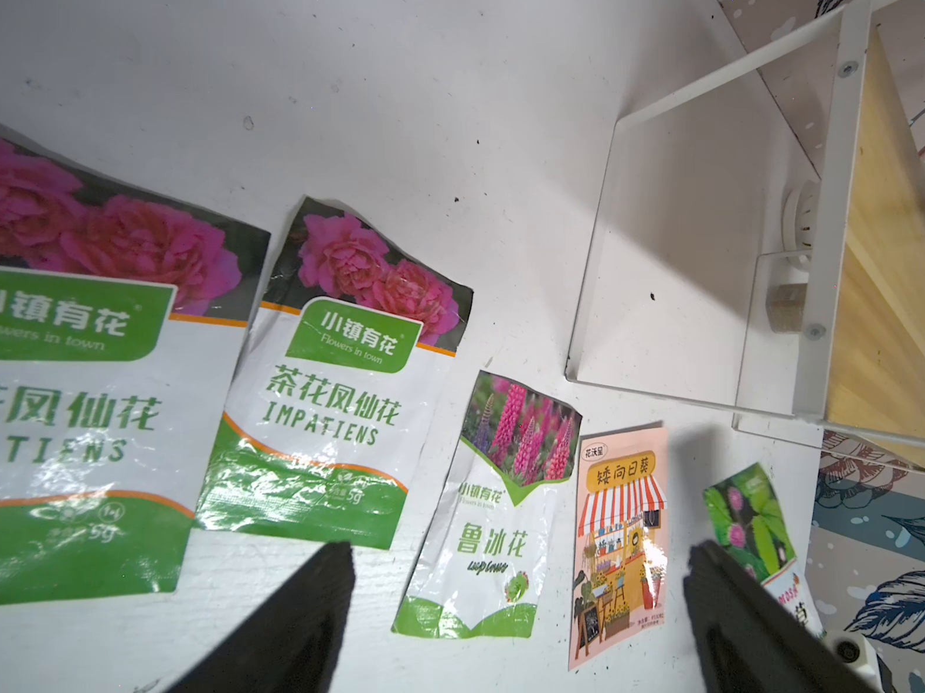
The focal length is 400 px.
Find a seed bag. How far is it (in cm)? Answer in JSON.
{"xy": [111, 279], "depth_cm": 15.0}
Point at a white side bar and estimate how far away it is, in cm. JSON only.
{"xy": [814, 357], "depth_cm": 17.2}
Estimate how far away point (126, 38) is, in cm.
15.4
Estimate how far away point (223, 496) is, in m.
0.17
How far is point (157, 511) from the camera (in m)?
0.16
